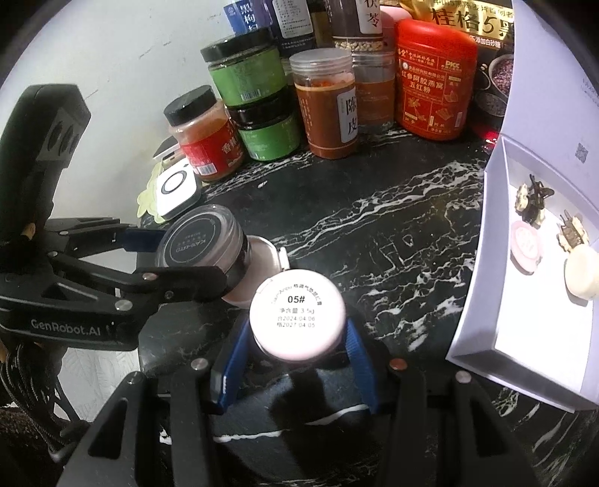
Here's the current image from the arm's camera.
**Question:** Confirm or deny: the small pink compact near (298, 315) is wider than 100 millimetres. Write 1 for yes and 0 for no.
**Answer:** 0

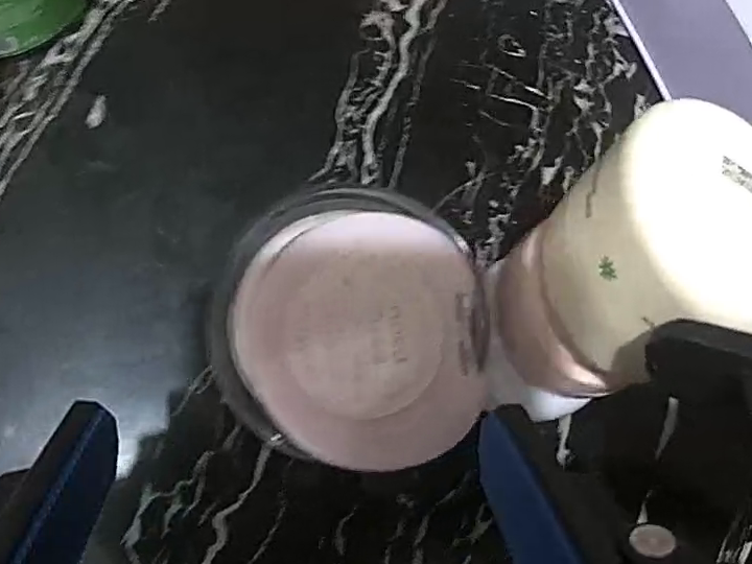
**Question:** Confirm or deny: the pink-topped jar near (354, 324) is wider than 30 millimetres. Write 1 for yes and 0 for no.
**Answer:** 1

